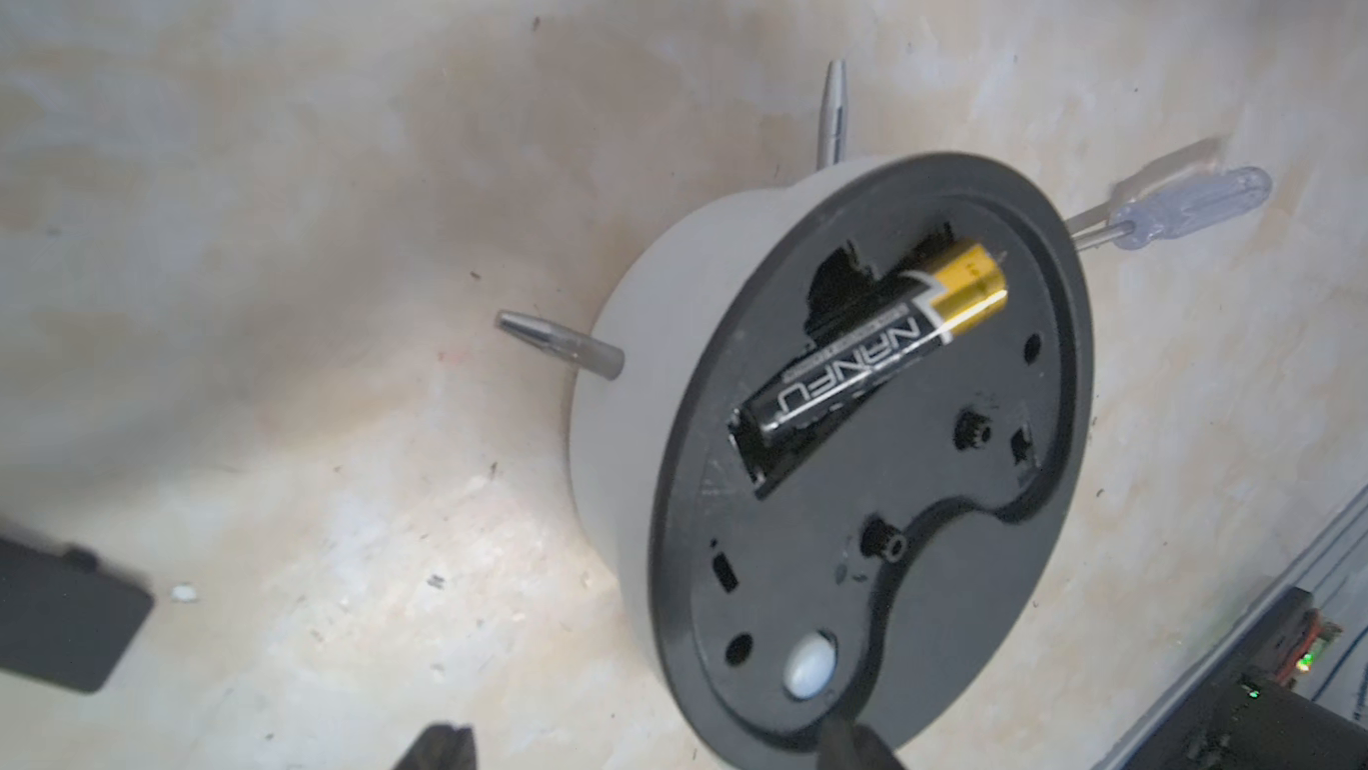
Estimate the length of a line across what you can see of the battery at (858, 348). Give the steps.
Physical size ~ 5.5 cm
Opposite edges: (734, 435), (991, 257)
Size in pixels = sqrt((991 - 734)**2 + (435 - 257)**2) = 313 px
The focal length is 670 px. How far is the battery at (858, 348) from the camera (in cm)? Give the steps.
Depth = focal length * physical size / size in pixels = 670 * 5.5 / 313 = 11.8 cm
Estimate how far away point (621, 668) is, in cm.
17.2
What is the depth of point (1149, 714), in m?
0.364
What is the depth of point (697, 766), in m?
0.196
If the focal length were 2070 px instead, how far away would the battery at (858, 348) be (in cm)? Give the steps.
Depth = focal length * physical size / size in pixels = 2070 * 5.5 / 313 = 36.4 cm
